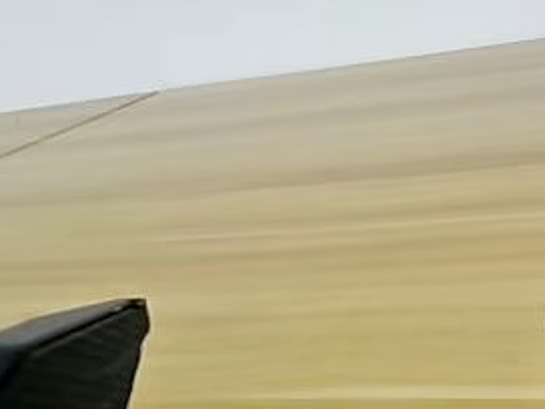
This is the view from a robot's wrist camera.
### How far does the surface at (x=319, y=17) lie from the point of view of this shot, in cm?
57.9 centimetres

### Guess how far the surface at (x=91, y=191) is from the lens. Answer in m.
0.405 metres

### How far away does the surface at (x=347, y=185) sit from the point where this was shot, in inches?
12.7 inches

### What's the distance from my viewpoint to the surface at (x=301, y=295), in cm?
22.9 centimetres

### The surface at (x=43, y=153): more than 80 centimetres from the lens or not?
No

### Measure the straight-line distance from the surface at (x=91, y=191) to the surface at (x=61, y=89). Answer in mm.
316 millimetres

